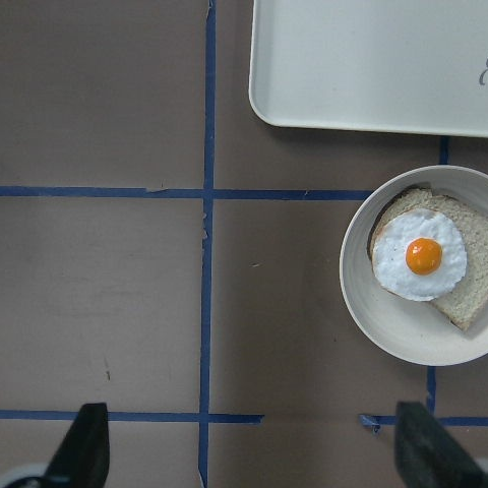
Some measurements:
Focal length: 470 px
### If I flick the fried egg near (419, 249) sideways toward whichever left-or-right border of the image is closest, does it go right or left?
right

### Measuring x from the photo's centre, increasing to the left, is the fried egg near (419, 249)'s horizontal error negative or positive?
negative

